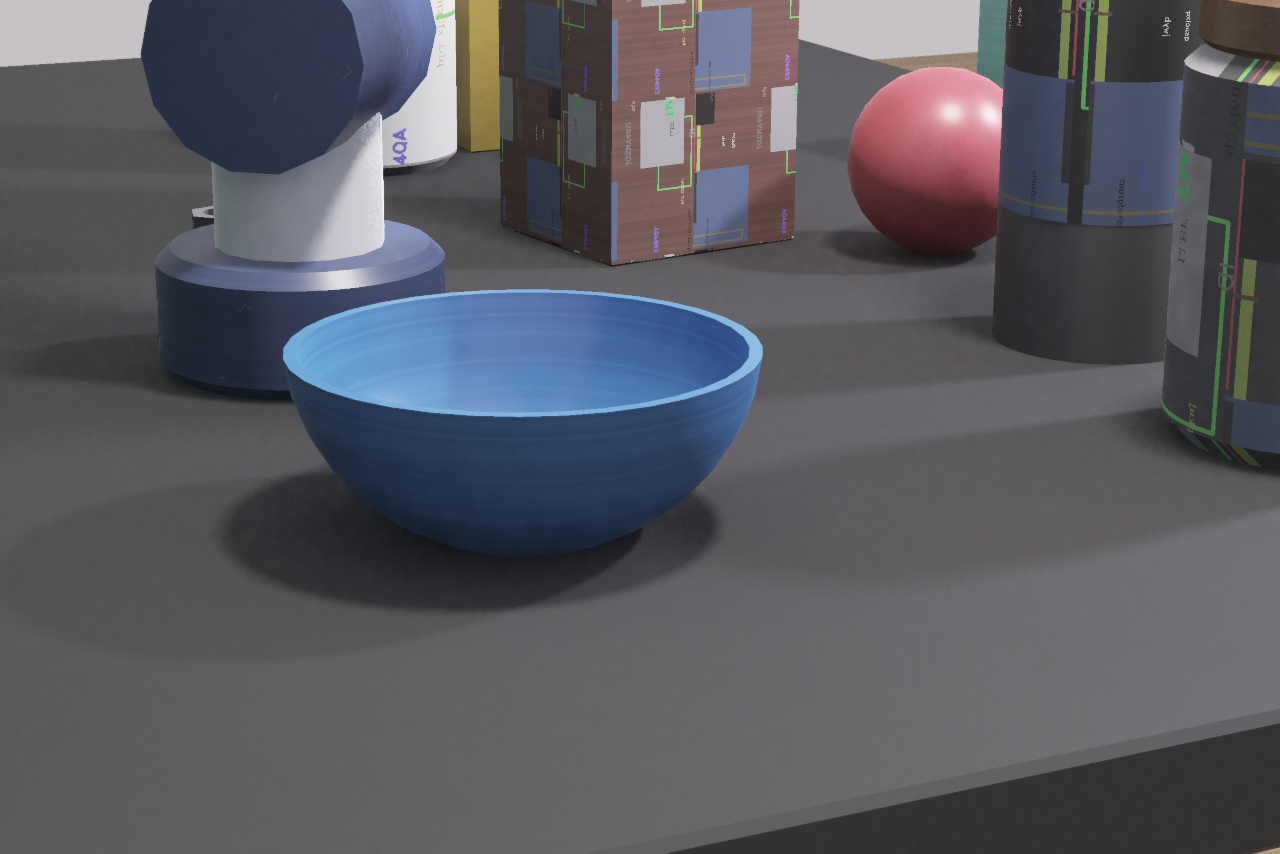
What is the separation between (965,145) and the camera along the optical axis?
0.83 m

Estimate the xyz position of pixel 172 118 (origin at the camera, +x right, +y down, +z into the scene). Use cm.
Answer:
(-12.2, -8.1, 68.0)

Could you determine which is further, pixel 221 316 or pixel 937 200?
pixel 937 200

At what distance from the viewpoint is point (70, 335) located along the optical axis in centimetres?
75.7

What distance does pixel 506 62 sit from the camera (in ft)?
2.87

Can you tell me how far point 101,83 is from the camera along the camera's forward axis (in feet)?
3.85

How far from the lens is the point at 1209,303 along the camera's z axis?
638 millimetres

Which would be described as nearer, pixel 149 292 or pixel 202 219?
pixel 149 292

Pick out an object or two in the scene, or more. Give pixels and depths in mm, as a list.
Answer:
- bowl [523, 368]: 638 mm

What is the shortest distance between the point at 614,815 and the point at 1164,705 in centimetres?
11.7

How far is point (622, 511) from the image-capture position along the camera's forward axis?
0.56 m

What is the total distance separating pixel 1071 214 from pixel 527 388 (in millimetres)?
178

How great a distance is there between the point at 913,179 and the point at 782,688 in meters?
0.35

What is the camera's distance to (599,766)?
47.2 cm

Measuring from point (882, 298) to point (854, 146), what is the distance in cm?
6.8

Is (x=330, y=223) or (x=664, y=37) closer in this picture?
(x=330, y=223)

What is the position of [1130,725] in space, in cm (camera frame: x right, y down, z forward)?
(9.3, 5.6, 49.1)

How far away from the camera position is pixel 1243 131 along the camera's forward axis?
2.035ft
